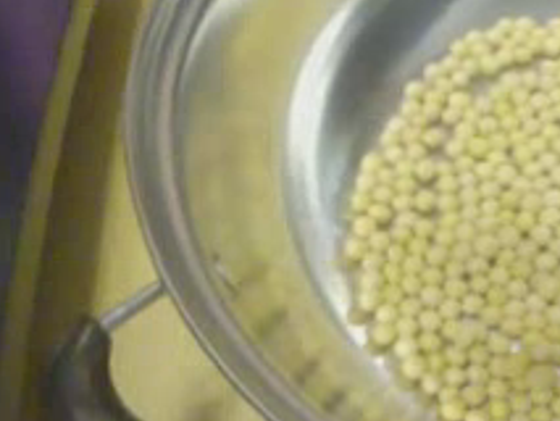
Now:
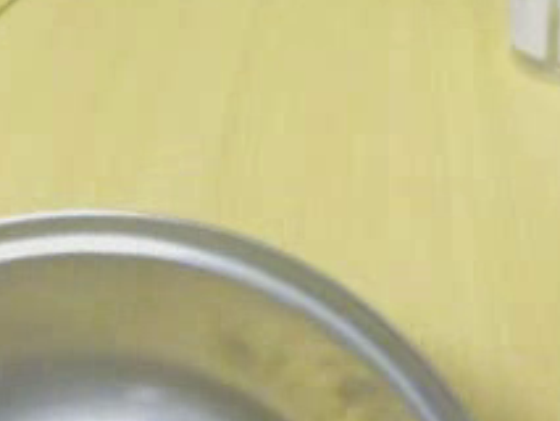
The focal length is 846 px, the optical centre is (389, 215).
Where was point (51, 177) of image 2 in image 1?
out of view
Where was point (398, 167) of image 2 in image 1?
out of view
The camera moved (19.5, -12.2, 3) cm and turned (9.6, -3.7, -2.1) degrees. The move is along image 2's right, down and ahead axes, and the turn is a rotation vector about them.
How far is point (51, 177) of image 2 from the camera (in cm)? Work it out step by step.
In image 1: out of view, so can't triangulate
Depth by eye ≈ 40.0 cm
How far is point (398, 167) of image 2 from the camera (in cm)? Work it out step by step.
In image 1: out of view, so can't triangulate
Depth by eye ≈ 38.3 cm
